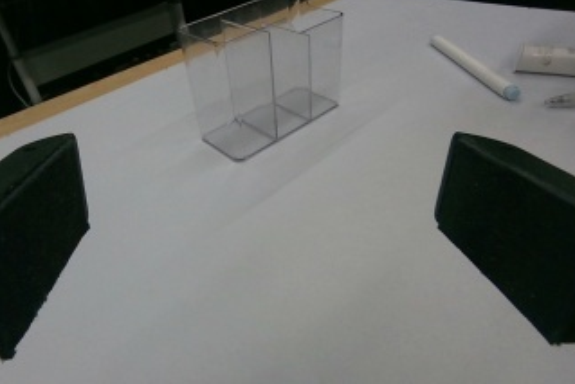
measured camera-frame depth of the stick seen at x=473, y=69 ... 377 mm
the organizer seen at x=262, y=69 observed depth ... 294 mm
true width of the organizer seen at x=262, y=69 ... 133 mm
